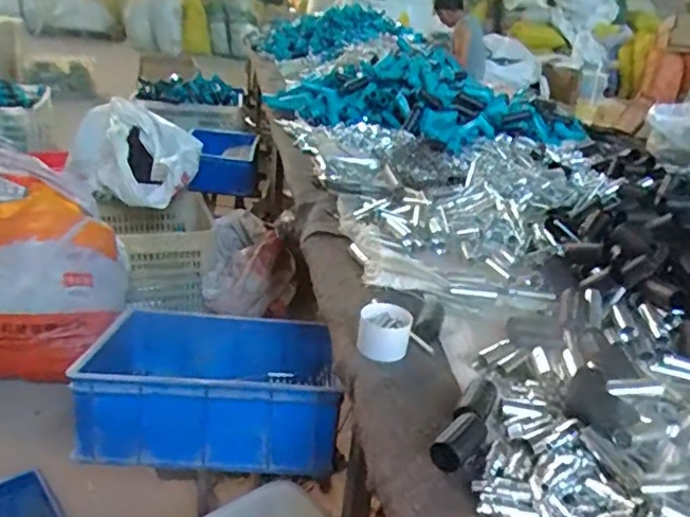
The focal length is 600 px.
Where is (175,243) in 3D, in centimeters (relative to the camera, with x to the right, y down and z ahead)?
(-49.8, -4.5, 175.8)

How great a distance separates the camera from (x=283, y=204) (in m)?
2.37

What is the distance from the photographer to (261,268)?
72.18 inches

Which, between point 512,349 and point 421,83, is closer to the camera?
point 512,349

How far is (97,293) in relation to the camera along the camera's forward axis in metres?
1.55

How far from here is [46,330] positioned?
4.670ft

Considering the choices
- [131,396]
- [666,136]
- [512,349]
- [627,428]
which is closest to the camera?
[627,428]

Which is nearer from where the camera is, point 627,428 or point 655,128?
point 627,428

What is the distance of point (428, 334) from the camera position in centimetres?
79.4

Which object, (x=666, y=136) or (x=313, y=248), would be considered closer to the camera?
(x=313, y=248)

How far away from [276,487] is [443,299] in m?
0.38

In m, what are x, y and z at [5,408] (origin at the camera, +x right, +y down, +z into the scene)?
(-0.807, 0.356, 1.428)

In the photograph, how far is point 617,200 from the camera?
1117 mm

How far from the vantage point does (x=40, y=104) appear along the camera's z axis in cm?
255.0

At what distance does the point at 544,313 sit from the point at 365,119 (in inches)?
43.90

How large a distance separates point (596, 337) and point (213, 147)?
2170mm

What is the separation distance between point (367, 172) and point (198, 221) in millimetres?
1001

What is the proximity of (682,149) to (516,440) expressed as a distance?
94.50 inches

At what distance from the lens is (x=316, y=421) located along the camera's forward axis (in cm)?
89.0

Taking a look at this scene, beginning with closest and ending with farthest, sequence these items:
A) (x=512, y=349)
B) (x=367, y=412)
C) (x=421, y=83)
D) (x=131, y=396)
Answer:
(x=367, y=412), (x=512, y=349), (x=131, y=396), (x=421, y=83)

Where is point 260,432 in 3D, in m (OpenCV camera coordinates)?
(-0.125, 0.258, 0.888)

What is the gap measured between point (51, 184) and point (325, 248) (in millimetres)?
892

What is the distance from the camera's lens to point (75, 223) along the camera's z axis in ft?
5.06
